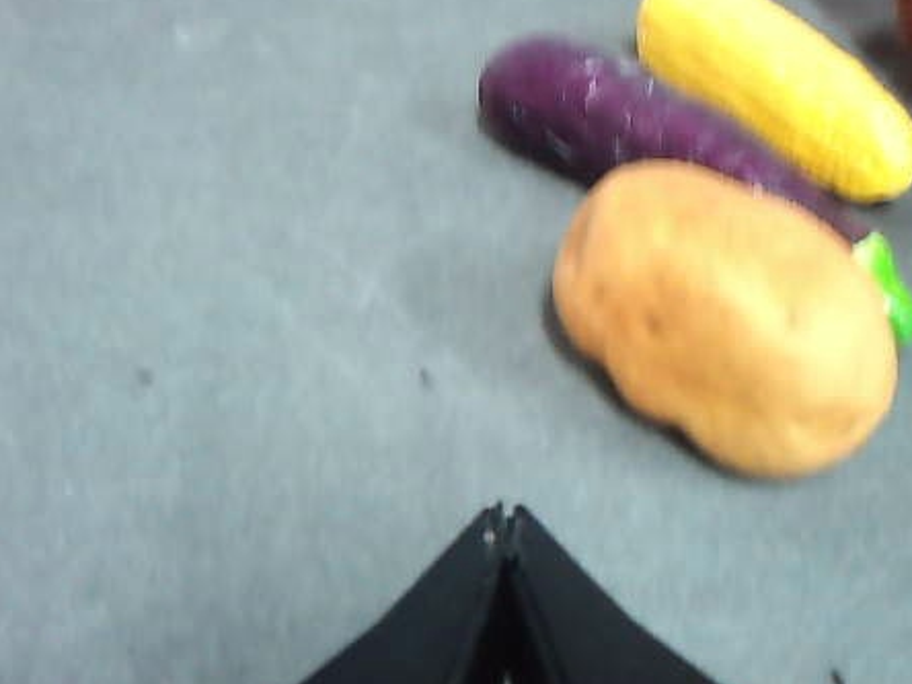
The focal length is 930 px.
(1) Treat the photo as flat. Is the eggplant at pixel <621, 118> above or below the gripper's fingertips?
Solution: Above
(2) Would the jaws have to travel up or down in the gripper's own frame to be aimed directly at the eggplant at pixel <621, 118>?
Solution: Up
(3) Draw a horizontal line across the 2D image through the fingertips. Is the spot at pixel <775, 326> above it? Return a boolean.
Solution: True
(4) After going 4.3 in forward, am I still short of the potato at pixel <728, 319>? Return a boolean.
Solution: False
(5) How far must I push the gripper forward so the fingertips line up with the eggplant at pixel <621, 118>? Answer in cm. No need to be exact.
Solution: About 19 cm
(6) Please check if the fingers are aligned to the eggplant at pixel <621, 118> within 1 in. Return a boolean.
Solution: False
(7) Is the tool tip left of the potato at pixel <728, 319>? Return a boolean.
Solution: True
